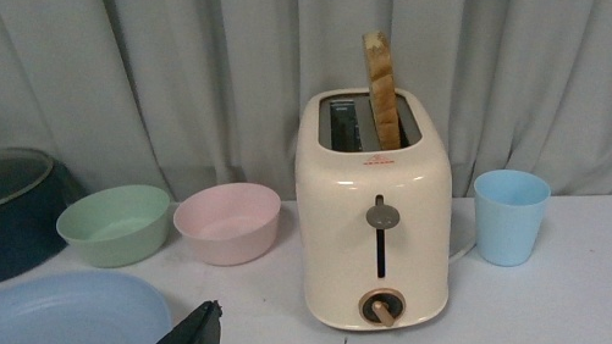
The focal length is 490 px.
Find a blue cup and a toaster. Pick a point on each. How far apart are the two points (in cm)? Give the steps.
Blue cup: at (507, 238), depth ≈ 49.1 cm
Toaster: at (374, 206), depth ≈ 35.4 cm
Gap in the image plane ≈ 14.3 cm
Depth gap = 49.1 − 35.4 = 13.7 cm
Distance = √(gap in the image plane² + depth gap²) = √(14.3² + 13.7²) = 19.8 cm
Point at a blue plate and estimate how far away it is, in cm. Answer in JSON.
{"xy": [50, 338], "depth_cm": 42.9}
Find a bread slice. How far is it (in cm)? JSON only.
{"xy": [376, 45], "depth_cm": 40.8}
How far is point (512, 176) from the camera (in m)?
0.525
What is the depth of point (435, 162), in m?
0.380
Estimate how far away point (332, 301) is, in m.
0.404
